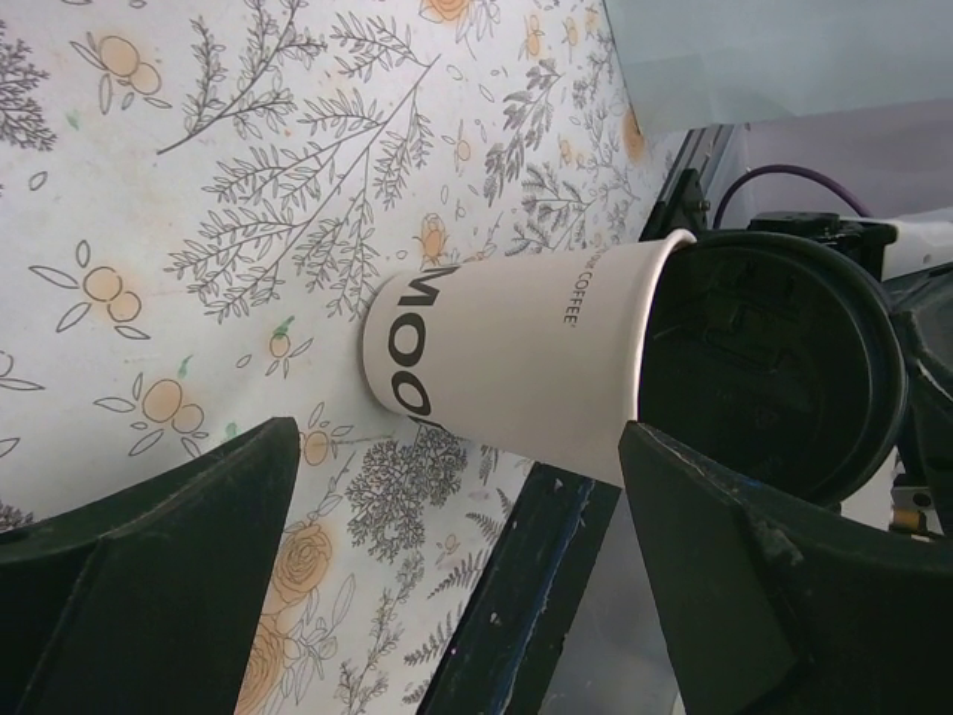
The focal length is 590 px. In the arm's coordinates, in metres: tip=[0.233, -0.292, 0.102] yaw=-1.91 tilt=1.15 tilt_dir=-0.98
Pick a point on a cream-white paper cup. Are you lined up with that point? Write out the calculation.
Cream-white paper cup: at (514, 353)
Where the gripper would land if lowered straight down: (265, 406)
Error right in the picture ≈ 0.028 m
Error up in the picture ≈ 0.019 m
Picture right, in the arm's axes = (cos(yaw), sin(yaw)) = (cos(-1.91), sin(-1.91)) = (-0.333, -0.943)
Picture up, in the arm's axes = (-sin(yaw), cos(yaw)) = (0.943, -0.333)
Move = error right × picture right + error up × picture up = 0.028 × (-0.333, -0.943) + 0.019 × (0.943, -0.333) = (0.009, -0.033) m
Target = tip + move = (0.233, -0.292) + (0.009, -0.033) = (0.242, -0.325) m
Distance to move = √(0.009² + (-0.033)²) = 0.034 m
Lined up (within 0.02 m)? 0.034 ≥ 0.02, so no
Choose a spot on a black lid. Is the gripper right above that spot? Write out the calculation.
Black lid: at (772, 364)
Where the gripper would land if lowered straight down: (265, 406)
Error right in the picture ≈ 0.063 m
Error up in the picture ≈ 0.017 m
Picture right, in the arm's axes = (cos(yaw), sin(yaw)) = (cos(-1.91), sin(-1.91)) = (-0.333, -0.943)
Picture up, in the arm's axes = (-sin(yaw), cos(yaw)) = (0.943, -0.333)
Move = error right × picture right + error up × picture up = 0.063 × (-0.333, -0.943) + 0.017 × (0.943, -0.333) = (-0.005, -0.065) m
Target = tip + move = (0.233, -0.292) + (-0.005, -0.065) = (0.228, -0.357) m
Distance to move = √((-0.005)² + (-0.065)²) = 0.065 m
Lined up (within 0.02 m)? 0.065 ≥ 0.02, so no
